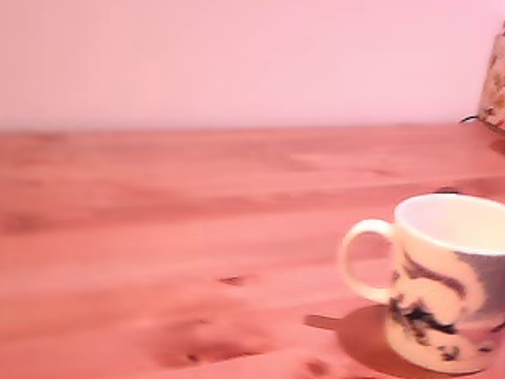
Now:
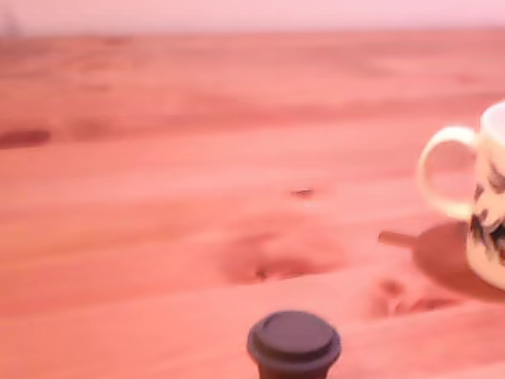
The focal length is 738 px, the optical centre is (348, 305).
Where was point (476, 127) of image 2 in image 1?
[390, 219]
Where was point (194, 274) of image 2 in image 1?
[126, 361]
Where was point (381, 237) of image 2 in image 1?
[306, 320]
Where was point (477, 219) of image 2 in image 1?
[395, 302]
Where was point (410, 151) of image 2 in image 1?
[332, 240]
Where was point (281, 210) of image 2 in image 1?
[210, 297]
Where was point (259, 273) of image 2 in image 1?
[191, 357]
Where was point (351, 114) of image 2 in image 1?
[277, 205]
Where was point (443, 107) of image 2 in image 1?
[362, 198]
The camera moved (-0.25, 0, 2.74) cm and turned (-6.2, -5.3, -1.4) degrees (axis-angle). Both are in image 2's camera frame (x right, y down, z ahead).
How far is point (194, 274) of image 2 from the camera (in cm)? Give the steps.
Match in image 1: (126, 361)
Lens distortion: small
Without the rotation = (126, 361) rotated by (6.2, 5.3, 1.4) degrees = (199, 276)
Parallax in x = 199 − 194 = 5 px, too small to triangulate
Depth by eye ≈ 38.6 cm
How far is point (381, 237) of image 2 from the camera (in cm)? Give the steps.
Match in image 1: (306, 320)
Lens distortion: small
Without the rotation = (306, 320) rotated by (6.2, 5.3, 1.4) degrees = (375, 240)
Parallax in x = 375 − 381 = -6 px, too small to triangulate
Depth by eye ≈ 43.4 cm
